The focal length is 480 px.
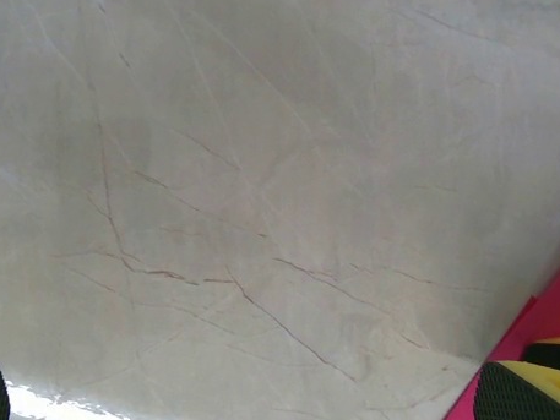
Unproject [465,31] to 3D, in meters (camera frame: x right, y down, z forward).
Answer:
(0.066, -0.064, 0.176)

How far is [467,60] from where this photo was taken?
0.584 feet

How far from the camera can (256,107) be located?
152 mm

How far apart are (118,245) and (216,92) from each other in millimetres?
55

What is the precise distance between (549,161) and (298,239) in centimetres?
10.8

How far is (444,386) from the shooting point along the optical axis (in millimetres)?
189

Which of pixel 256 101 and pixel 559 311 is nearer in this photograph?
pixel 256 101

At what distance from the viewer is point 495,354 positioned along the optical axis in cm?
19.7

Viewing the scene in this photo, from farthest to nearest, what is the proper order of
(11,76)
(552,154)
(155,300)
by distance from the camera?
(552,154) > (155,300) > (11,76)

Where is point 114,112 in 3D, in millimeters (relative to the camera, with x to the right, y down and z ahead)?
(-48, -29, 137)

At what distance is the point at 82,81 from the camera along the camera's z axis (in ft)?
0.44

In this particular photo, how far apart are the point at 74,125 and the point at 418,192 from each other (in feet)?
0.39

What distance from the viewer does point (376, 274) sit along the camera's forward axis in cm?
17.4

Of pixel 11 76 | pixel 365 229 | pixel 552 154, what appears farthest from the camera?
pixel 552 154

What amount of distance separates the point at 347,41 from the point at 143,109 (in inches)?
2.79

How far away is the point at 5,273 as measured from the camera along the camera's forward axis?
13.0 cm

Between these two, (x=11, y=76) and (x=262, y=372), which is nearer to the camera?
(x=11, y=76)

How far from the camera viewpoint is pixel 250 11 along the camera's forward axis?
14.8cm

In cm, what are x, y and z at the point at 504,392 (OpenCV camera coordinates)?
(3.9, 3.2, 8.8)

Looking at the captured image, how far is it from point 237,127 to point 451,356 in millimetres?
120

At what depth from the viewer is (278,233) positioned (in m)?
0.16

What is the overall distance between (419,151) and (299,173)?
4.6 centimetres
